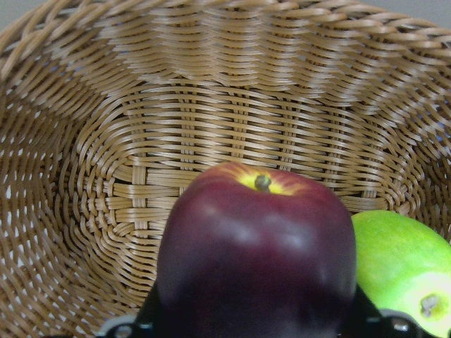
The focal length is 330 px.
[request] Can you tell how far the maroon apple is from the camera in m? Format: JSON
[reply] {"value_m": 0.115}
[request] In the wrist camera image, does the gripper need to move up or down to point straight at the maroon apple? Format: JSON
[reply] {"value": "up"}
